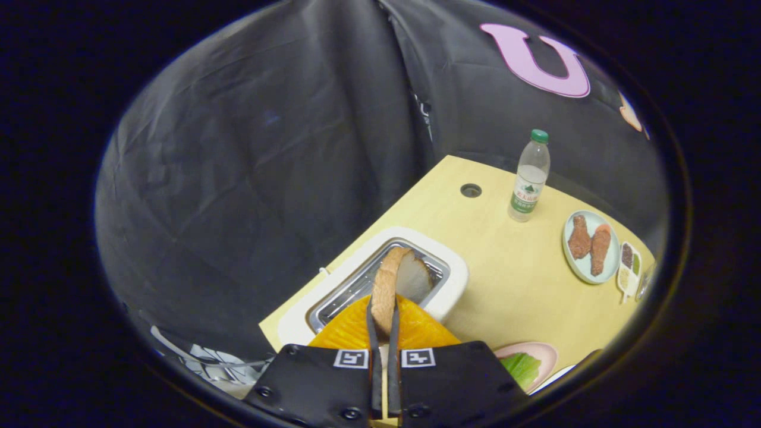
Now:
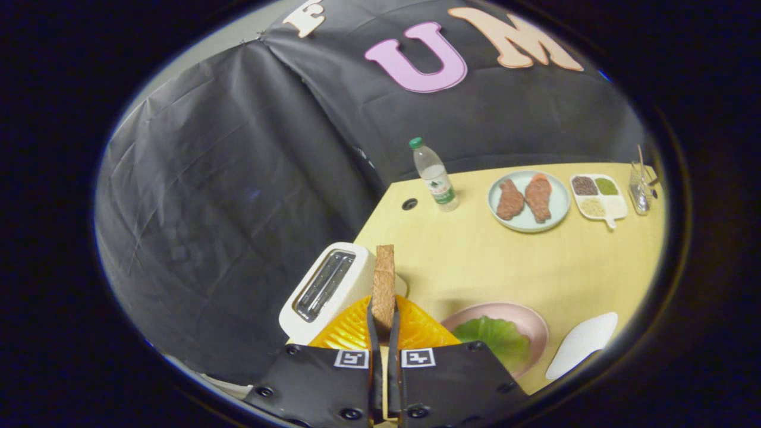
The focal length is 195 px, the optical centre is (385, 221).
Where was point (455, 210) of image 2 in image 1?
[525, 224]
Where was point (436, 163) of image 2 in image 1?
[541, 167]
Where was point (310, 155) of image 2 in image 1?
[367, 88]
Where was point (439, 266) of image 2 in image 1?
[496, 284]
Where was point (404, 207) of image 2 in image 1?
[463, 190]
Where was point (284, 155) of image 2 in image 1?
[336, 79]
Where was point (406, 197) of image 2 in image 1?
[467, 179]
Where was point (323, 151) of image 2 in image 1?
[386, 89]
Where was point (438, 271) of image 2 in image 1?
[493, 291]
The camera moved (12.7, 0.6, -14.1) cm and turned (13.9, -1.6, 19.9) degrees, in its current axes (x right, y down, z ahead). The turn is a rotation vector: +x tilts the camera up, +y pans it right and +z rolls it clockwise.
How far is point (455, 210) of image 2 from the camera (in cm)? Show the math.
Match in image 1: (525, 224)
Lens distortion: too large to triangulate
Depth ≈ 49.0 cm
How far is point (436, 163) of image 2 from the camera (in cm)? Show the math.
Match in image 1: (541, 167)
Lens distortion: too large to triangulate
Depth ≈ 41.9 cm
